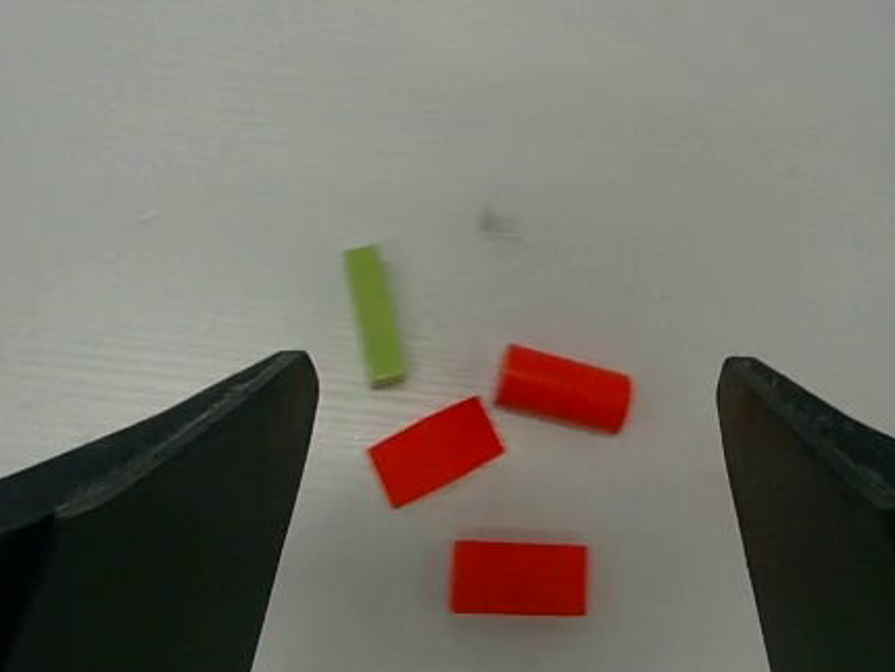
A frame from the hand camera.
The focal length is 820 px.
The red round stick @ (551, 387) sits 305 mm from the camera.
In real life, the red round stick @ (551, 387) is about 50 mm long.
The breadth of the red block @ (455, 439) is about 24 mm.
End to end, the red block @ (455, 439) spans about 46 mm.
